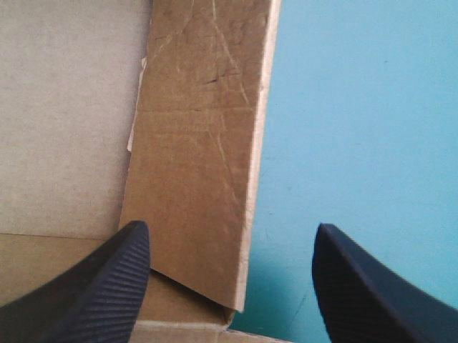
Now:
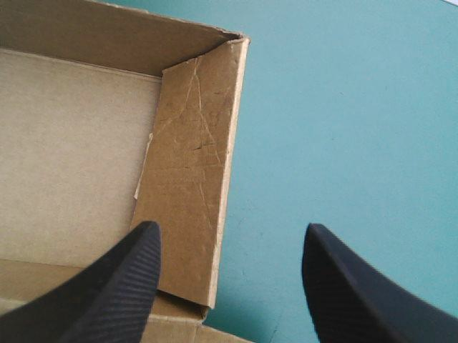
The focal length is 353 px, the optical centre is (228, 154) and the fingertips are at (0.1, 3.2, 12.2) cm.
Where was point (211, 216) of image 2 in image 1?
[237, 186]
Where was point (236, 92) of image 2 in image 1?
out of view
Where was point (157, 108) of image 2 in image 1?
[149, 19]
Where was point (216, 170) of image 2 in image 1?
[243, 116]
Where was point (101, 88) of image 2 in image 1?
out of view
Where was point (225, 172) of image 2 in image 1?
[258, 120]
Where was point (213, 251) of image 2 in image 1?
[241, 236]
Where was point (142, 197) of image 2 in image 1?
[138, 150]
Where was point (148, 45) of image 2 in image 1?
out of view
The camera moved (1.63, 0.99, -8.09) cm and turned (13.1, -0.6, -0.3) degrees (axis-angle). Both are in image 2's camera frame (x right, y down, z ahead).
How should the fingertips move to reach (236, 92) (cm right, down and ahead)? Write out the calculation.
Match in image 1: out of view, so can't triangulate
Depth by eye ≈ 22.7 cm
Right of the camera = (x − centre x) × depth ÷ focal length = (236 − 228) × 22.7 ÷ 353 = 0.5 cm
Down from the camera = (y − centre y) × depth ÷ focal length = (92 − 154) × 22.7 ÷ 353 = -4.0 cm
From the fingertips = (right, down, depth) − fingertips = (0.5, -4.0, 22.7) − (0.1, 3.2, 12.2) = (0.4, -7.2, 10.5) cm
If I closed now, would that point be between the fingertips? no
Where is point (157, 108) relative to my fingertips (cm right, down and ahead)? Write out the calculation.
Match in image 1: (149, 19)
Lens distortion: small
With the camera's turn undone = (149, 19) rotated by (-13.1, 0.6, 0.3) degrees = (158, 105)
Disparity in y = 105 − 108 = -3 px, too small to triangulate
Depth by eye ≈ 32.1 cm
Right of the camera = (x − centre x) × depth ÷ focal length = (157 − 228) × 32.1 ÷ 353 = -6.5 cm
Down from the camera = (y − centre y) × depth ÷ focal length = (108 − 154) × 32.1 ÷ 353 = -4.2 cm
From the fingertips = (right, down, depth) − fingertips = (-6.5, -4.2, 32.1) − (0.1, 3.2, 12.2) = (-6.6, -7.4, 19.9) cm
If I closed now, would that point be between the fingertips? no
